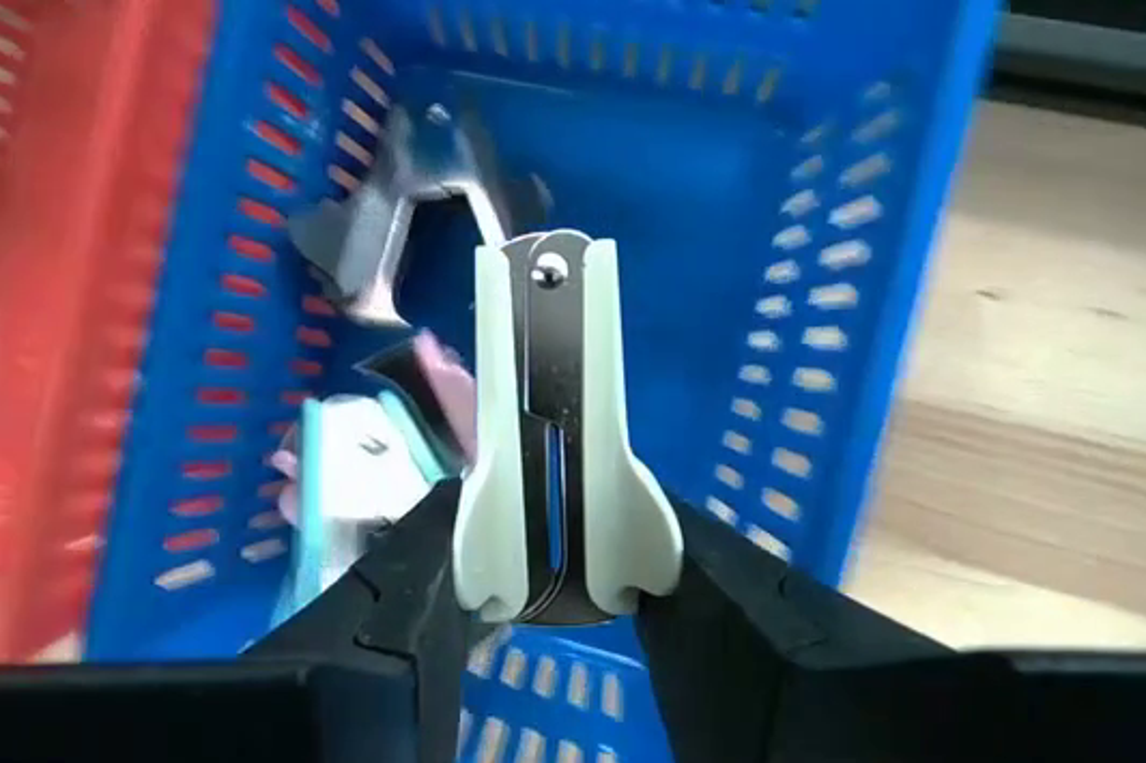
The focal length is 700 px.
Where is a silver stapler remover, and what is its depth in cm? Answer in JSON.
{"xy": [566, 529], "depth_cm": 9.3}
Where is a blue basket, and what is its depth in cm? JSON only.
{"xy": [732, 127], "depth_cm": 14.9}
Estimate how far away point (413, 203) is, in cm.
14.8
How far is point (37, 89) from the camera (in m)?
0.177
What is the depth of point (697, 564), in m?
0.077
